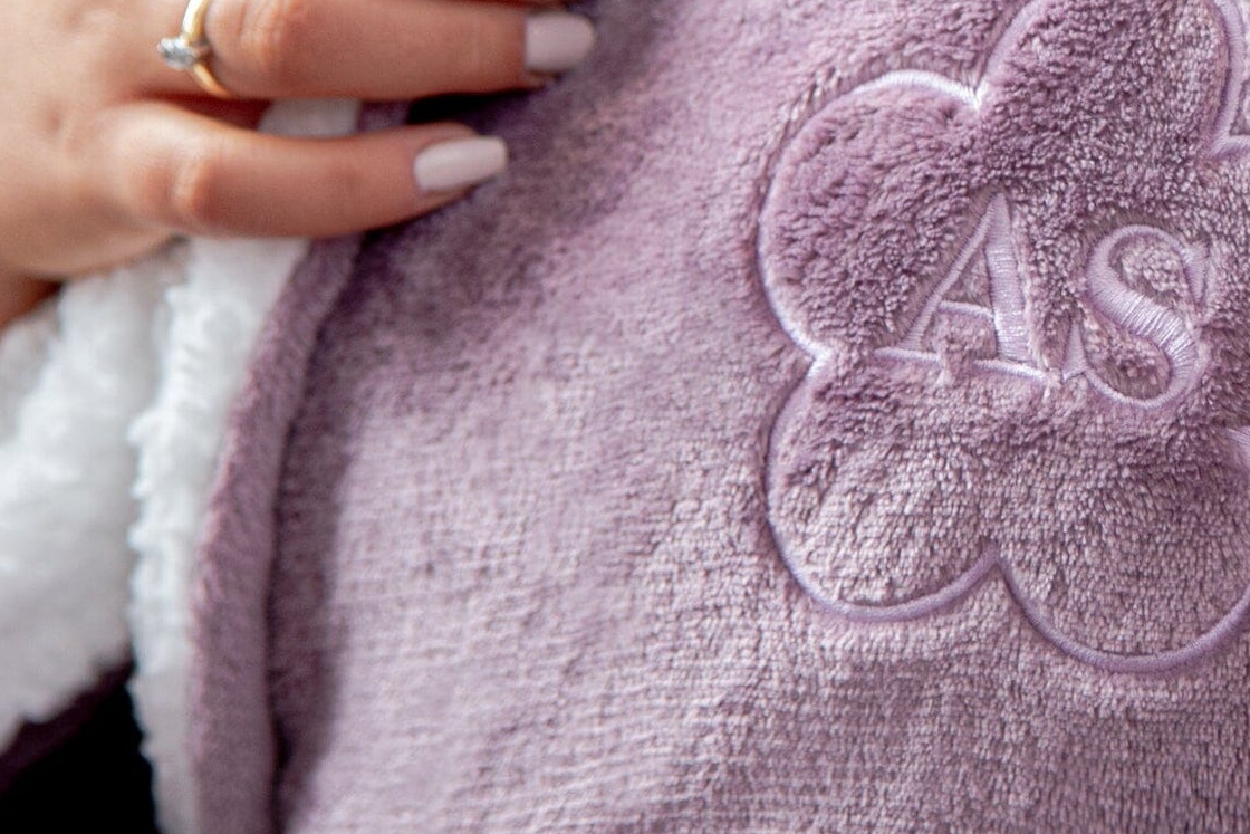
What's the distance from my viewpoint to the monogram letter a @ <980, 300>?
around 0.501 m
